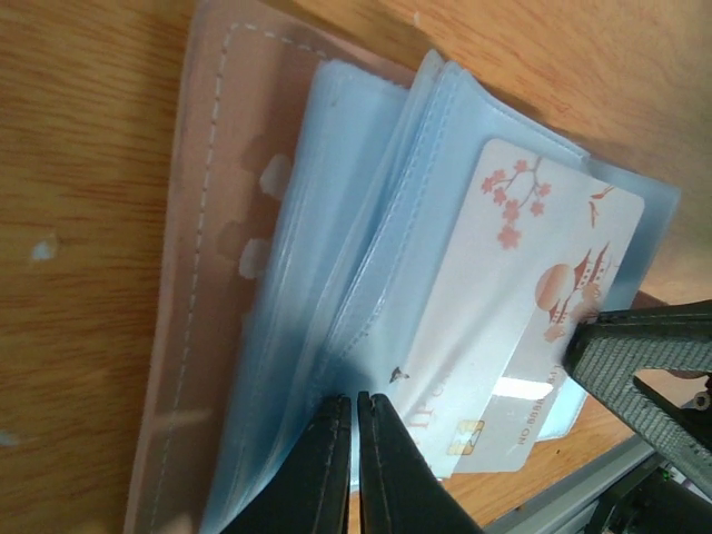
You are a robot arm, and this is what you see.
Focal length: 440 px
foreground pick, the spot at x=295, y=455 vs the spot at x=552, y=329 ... the spot at x=295, y=455
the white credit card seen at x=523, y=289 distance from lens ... 106mm
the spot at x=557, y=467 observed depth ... 243mm
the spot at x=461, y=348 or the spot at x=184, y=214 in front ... the spot at x=184, y=214
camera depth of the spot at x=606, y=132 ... 136mm
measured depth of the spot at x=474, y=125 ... 85mm
